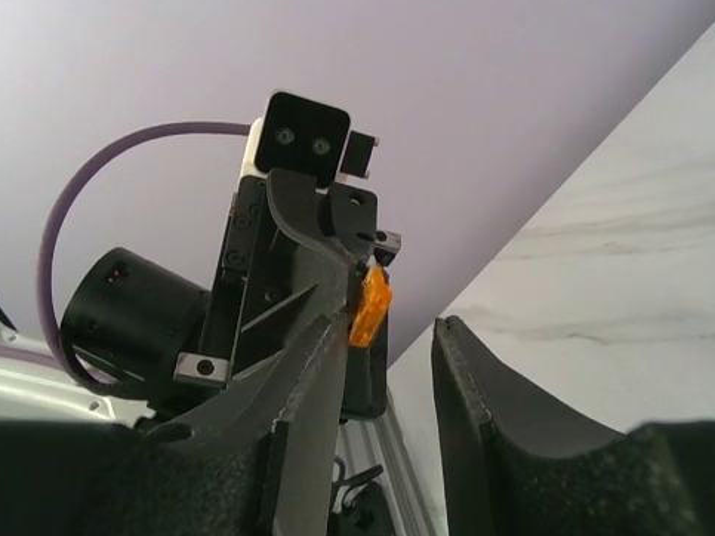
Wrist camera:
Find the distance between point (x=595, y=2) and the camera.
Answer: Around 63.9cm.
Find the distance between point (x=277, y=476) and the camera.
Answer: Around 6.3cm.
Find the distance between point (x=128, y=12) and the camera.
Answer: Around 59.2cm.
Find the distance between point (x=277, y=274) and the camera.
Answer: Around 22.9cm.
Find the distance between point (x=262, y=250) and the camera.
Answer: Around 23.3cm.
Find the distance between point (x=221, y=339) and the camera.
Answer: Around 23.4cm.
